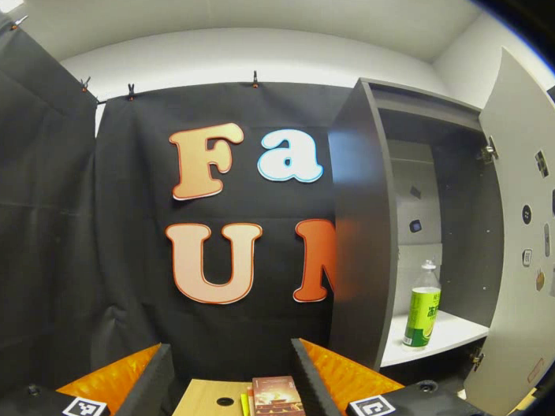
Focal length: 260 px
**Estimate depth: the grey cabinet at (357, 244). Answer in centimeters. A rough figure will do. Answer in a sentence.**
From the lens, the grey cabinet at (357, 244) is about 54 cm away.

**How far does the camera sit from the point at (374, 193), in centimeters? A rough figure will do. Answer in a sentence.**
The point at (374, 193) is at a depth of 45 cm.

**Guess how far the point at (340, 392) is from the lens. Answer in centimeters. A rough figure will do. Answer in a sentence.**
The camera sees the point at (340, 392) at a depth of 8 cm.

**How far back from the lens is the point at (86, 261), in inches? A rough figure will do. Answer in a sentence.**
In camera coordinates, the point at (86, 261) has a depth of 24 in.

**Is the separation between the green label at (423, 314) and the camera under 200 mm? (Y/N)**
N

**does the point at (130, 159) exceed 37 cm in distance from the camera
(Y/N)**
Y

